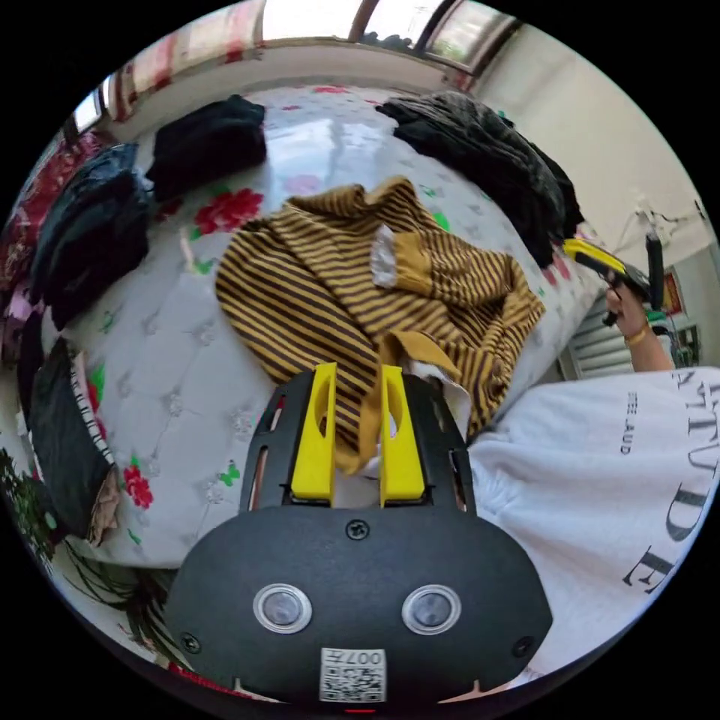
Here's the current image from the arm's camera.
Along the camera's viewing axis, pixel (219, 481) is 10 in out.
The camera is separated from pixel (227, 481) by 10 in.
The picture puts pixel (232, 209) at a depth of 13 in.
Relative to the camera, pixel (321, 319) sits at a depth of 12 in.
